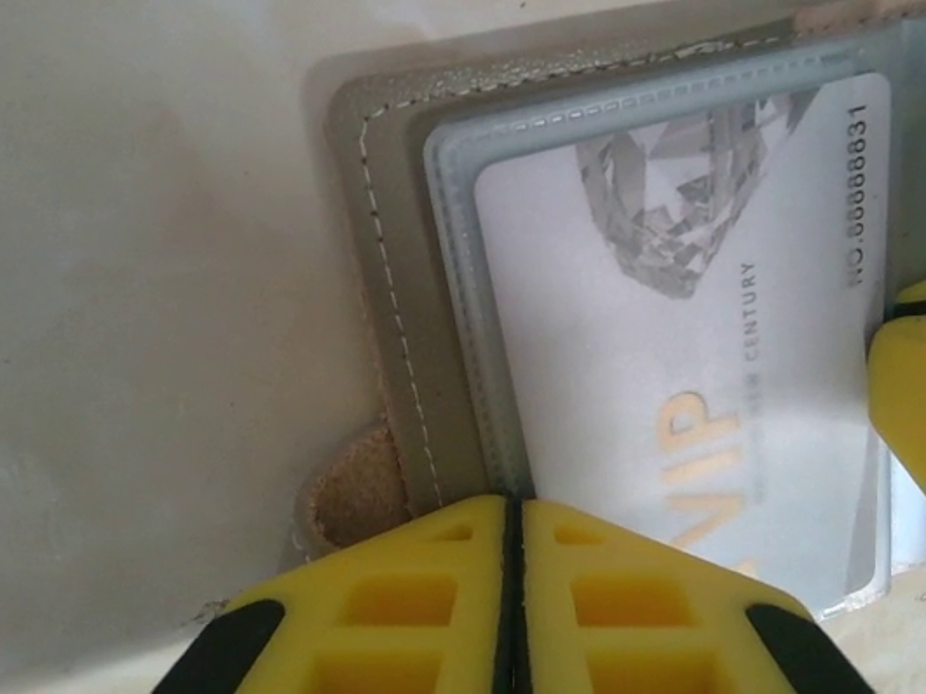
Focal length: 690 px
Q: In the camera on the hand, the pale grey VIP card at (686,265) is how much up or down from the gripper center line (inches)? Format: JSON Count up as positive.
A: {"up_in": 1.4}
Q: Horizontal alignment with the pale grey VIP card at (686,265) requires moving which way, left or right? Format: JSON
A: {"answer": "right"}
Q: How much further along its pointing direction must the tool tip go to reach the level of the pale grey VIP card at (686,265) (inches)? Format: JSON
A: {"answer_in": 0.4}
